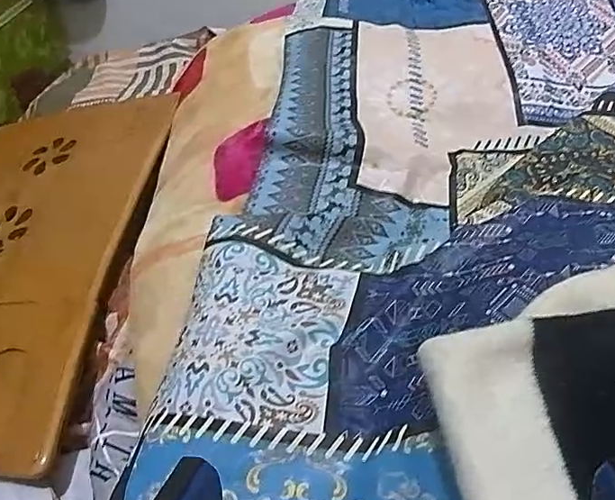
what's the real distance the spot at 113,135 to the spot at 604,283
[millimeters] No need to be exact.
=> 583 mm
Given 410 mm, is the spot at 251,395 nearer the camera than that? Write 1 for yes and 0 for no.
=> 1
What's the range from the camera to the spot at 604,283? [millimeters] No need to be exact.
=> 258 mm
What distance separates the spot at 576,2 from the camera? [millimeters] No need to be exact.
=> 604 mm
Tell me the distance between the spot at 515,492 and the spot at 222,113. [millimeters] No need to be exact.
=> 488 mm
